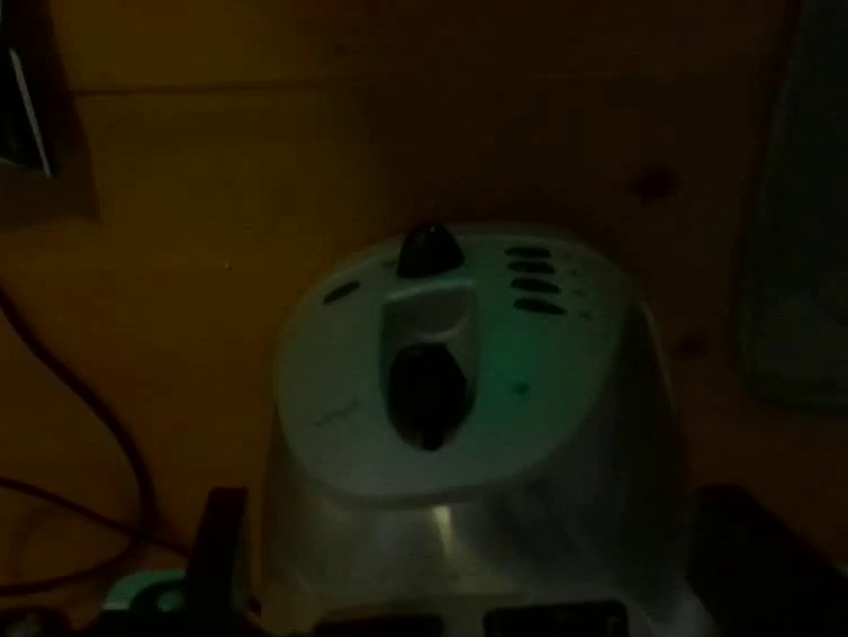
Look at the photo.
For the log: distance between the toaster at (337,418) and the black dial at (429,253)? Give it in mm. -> 81 millimeters
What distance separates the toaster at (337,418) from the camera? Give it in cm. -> 24.5 centimeters
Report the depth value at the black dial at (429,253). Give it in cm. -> 29.2 centimeters
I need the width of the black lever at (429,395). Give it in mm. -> 23 millimeters
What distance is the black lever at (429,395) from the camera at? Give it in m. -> 0.221 meters
